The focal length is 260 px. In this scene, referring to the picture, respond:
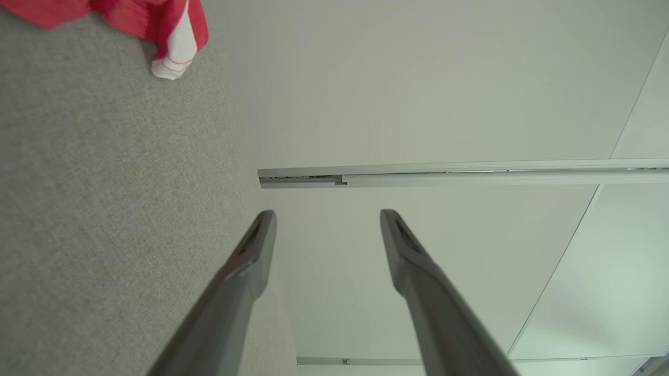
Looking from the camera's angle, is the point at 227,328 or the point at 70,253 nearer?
the point at 227,328

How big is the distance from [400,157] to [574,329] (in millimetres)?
1173

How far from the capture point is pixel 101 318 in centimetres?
12.6

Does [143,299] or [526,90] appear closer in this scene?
[143,299]

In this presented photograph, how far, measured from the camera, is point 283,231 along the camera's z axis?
0.856 meters

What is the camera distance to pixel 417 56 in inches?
24.12

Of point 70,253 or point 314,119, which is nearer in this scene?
point 70,253

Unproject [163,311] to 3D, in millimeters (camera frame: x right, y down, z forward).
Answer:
(-114, 82, 170)

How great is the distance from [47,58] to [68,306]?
0.361 ft

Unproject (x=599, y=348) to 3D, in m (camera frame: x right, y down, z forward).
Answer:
(1.272, 0.767, 1.156)

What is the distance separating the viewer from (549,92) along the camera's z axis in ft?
2.079

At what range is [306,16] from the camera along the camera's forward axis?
1.914 ft

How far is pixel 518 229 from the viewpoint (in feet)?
2.738

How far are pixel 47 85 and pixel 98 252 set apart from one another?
7.9cm

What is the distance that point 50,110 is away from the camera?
110 millimetres

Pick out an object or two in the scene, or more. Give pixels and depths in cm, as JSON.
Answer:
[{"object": "garment", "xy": [176, 44], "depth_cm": 16.3}]

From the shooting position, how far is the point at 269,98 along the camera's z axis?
668mm

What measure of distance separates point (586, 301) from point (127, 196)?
4.862 ft
